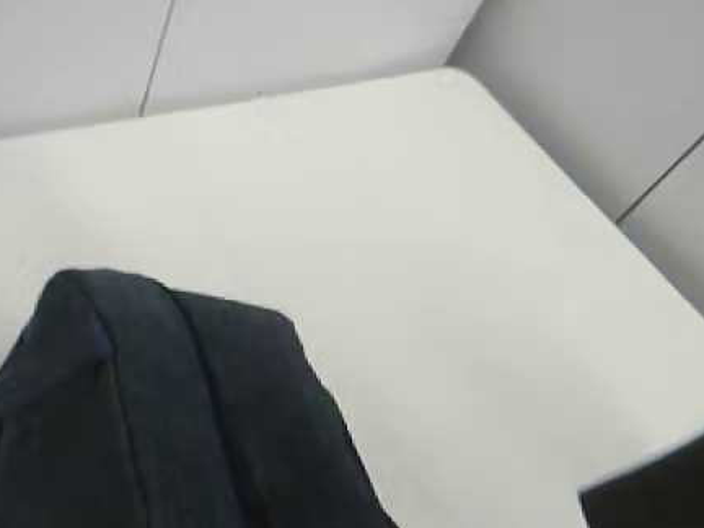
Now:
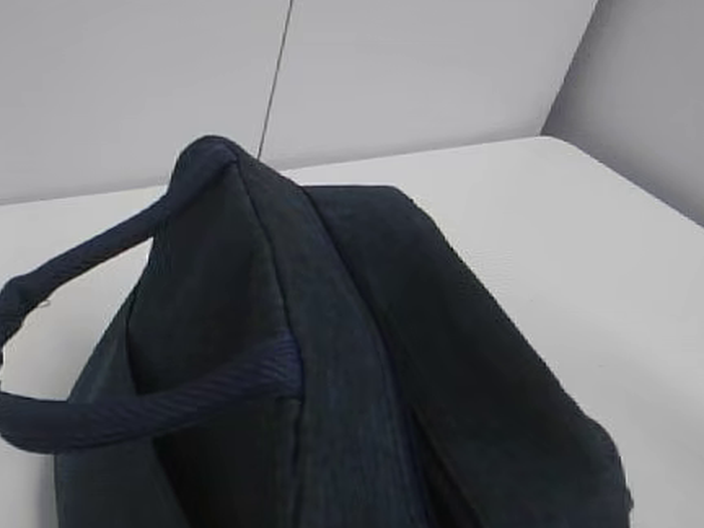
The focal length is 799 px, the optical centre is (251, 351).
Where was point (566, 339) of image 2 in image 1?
[454, 351]
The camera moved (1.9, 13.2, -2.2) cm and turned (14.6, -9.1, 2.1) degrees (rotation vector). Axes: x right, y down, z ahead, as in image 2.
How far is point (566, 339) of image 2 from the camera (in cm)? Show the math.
In image 1: (454, 351)
Lens distortion: small
With the camera's turn undone = (454, 351) rotated by (-14.6, 9.1, -2.1) degrees = (610, 555)
Disparity in y = 555 − 339 = 216 px
Pixels from centre = 555 − 351 = 204 px
Depth = (focal length × move down − pixels from centre × move ahead) ÷ disparity = (799 × 13.2 − 204 × (-2.2)) ÷ 216 = (10546.8 − (-448.8)) ÷ 216 = 10995.6 ÷ 216 = 50.9 cm
